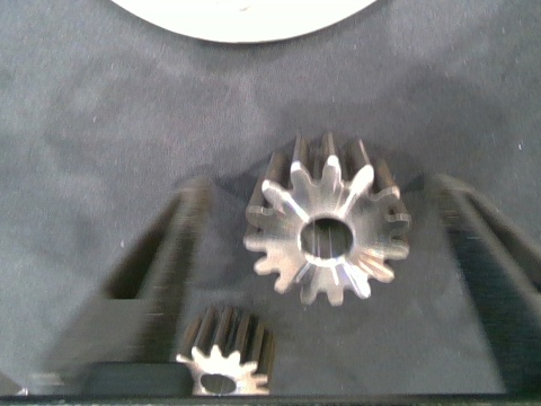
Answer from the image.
1. hey which is further back, the larger gear at x=327, y=235 or the smaller gear at x=223, y=359
the smaller gear
2. Camera-to-round plate at x=248, y=17 range?
10.9 cm
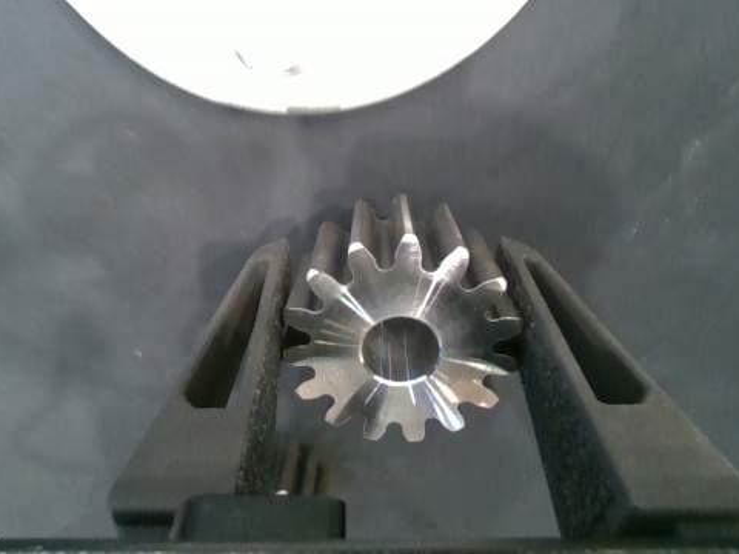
3. hey which is further back, the larger gear at x=399, y=339 or the surface at x=695, y=123
the surface at x=695, y=123
4. Camera-to-surface at x=185, y=240 range?
14.5 cm
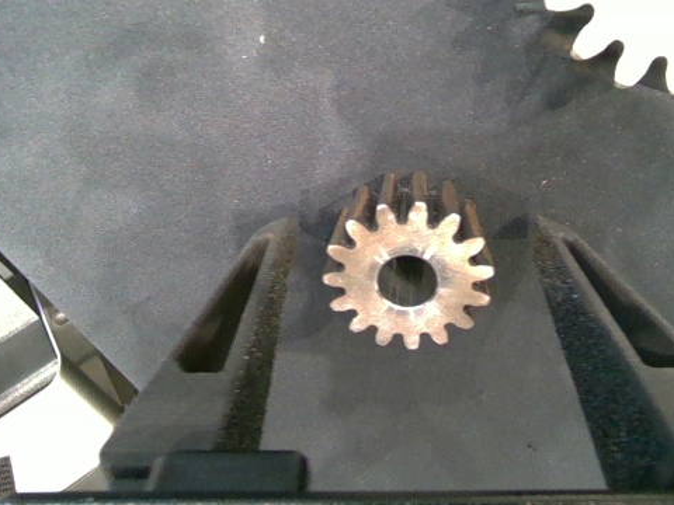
5. Camera-to-smaller gear at x=407, y=278 range?
11.4 cm
